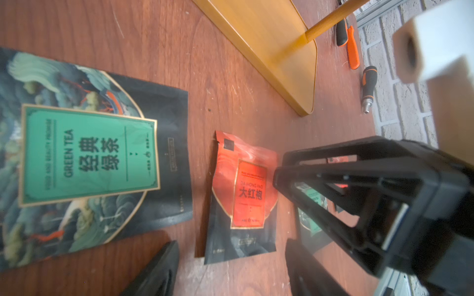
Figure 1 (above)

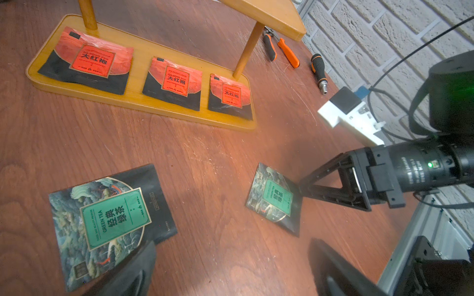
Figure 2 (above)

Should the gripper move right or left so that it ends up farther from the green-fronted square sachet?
right
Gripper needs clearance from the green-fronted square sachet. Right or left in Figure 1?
right
